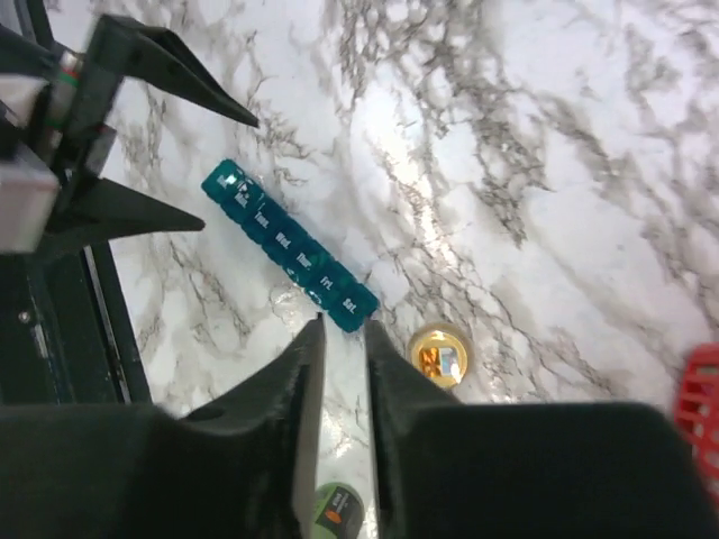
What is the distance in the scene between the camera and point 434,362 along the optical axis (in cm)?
29.5

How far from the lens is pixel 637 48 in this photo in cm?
38.4

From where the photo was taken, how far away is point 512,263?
0.384m

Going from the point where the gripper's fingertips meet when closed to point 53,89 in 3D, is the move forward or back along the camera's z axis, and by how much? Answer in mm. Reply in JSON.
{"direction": "forward", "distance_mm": 56}

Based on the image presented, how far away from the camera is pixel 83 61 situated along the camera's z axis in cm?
20.1

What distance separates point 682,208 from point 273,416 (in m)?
0.414

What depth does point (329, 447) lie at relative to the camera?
0.395 m

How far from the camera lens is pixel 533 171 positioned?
0.389 m

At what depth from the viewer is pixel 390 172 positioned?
410 mm

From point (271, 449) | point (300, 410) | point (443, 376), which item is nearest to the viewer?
point (271, 449)

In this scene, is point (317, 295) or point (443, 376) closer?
point (443, 376)

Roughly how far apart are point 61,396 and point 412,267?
380 millimetres

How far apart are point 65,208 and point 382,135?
26.6 cm

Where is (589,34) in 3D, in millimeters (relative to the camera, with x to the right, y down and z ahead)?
(204, -214, 392)

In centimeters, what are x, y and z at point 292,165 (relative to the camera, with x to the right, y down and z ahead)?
(-6.8, -10.3, 42.8)

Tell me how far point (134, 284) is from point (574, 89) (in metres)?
0.459

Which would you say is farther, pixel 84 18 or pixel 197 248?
pixel 84 18

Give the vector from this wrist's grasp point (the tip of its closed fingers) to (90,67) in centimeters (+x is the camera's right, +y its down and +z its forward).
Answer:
(-12.0, -11.4, 5.3)

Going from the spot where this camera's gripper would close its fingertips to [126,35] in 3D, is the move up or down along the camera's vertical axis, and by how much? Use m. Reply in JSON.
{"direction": "up", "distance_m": 0.129}

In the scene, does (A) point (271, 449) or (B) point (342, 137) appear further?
(B) point (342, 137)

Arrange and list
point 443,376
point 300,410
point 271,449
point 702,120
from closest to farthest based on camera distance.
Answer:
point 271,449 < point 300,410 < point 443,376 < point 702,120

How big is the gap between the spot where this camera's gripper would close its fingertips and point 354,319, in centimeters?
23.0

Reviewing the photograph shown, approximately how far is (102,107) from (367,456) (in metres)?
0.328

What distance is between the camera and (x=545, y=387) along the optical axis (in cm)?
36.9

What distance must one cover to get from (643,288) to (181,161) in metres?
0.446

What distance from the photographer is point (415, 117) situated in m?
0.412

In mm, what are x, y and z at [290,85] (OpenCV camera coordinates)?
(-72, -185, 437)
